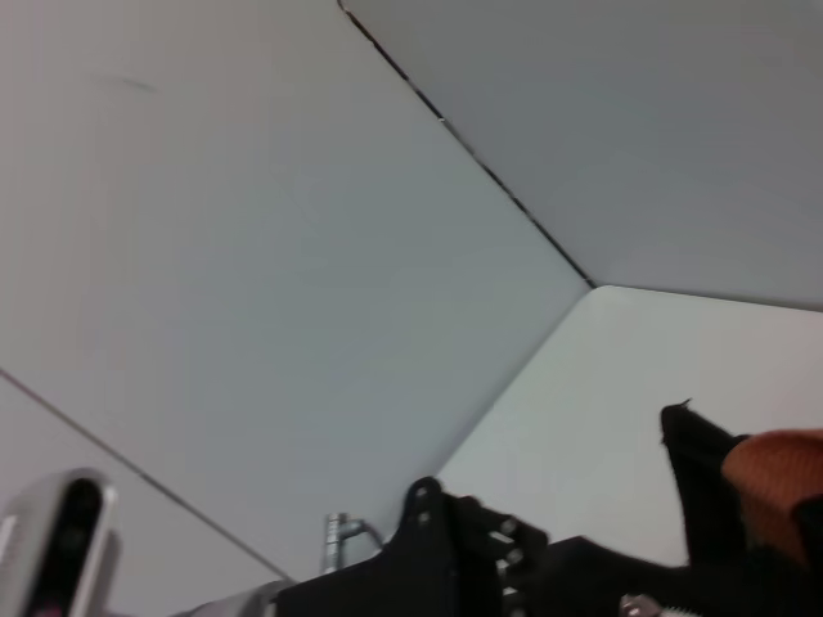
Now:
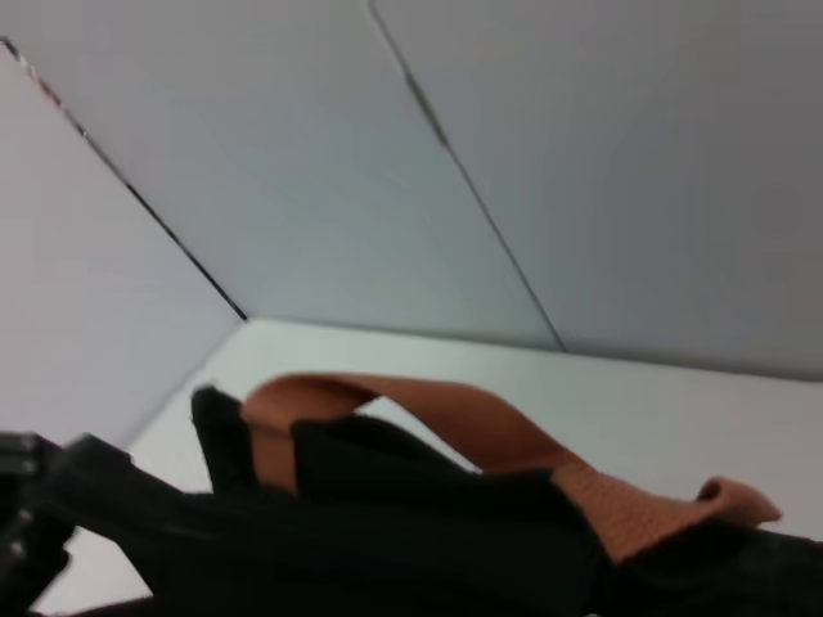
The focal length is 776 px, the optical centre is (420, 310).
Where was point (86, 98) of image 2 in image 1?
[445, 67]
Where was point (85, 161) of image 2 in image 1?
[442, 129]
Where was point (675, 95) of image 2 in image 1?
out of view
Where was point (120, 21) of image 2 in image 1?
out of view
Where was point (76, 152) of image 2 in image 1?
[434, 121]
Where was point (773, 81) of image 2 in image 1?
out of view
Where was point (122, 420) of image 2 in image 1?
[482, 382]
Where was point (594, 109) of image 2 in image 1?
out of view
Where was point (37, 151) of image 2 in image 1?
[400, 125]
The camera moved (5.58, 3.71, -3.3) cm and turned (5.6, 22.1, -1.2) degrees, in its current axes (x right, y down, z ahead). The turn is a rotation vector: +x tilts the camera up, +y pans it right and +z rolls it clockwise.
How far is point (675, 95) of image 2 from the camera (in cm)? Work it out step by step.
Same point in image 1: out of view, so can't triangulate
Depth by eye: about 33.6 cm
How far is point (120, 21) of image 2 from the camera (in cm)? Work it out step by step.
Same point in image 1: out of view, so can't triangulate
Depth by eye: about 55.1 cm
